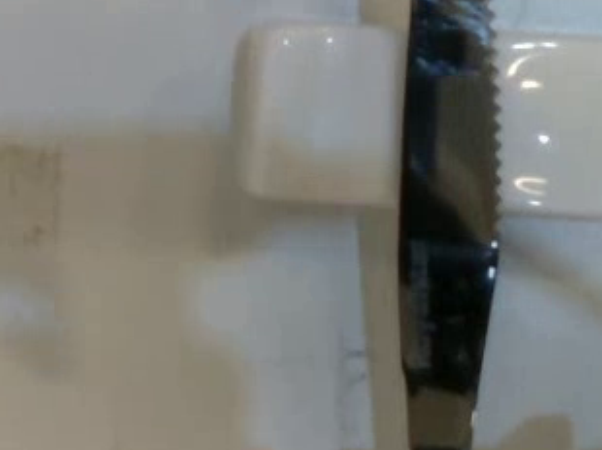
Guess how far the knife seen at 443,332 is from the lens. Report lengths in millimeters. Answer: approx. 216 mm
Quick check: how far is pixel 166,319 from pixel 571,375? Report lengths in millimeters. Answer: approx. 80 mm
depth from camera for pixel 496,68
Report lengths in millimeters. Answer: approx. 209 mm
